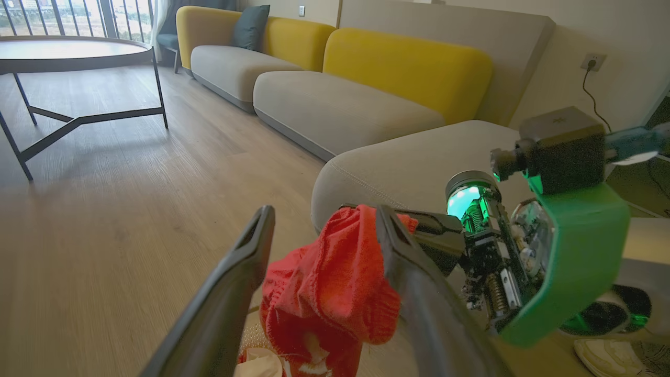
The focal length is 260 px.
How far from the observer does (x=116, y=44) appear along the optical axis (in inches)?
46.59

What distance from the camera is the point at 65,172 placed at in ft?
3.456

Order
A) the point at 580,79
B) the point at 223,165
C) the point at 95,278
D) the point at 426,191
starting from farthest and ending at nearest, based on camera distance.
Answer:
the point at 580,79 > the point at 223,165 > the point at 95,278 > the point at 426,191

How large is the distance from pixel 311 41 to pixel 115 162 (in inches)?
60.24

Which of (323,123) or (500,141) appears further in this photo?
(323,123)

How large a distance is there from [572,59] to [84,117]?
2.690m

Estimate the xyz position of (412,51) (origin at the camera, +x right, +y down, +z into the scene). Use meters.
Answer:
(0.456, -0.739, 1.463)

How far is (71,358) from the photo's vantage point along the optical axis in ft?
1.702

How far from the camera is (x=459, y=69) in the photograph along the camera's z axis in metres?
1.326

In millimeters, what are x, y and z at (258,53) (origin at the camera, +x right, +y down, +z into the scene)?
(-641, -1091, 2201)

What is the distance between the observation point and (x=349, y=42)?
5.764 ft

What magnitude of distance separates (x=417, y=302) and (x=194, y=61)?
112.98 inches

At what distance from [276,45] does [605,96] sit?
2347mm

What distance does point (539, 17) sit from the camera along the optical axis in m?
1.337

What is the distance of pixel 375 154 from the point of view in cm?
73.9

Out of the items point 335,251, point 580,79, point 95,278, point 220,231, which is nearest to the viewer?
point 335,251

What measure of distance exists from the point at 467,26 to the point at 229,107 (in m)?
1.744

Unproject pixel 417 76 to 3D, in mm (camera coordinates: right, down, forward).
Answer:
(484, -593, 1463)

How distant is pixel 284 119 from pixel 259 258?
150.6 cm

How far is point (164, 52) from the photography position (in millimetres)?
2913

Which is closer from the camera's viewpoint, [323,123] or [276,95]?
[323,123]

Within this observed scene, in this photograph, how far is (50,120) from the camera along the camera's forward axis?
138.1 centimetres
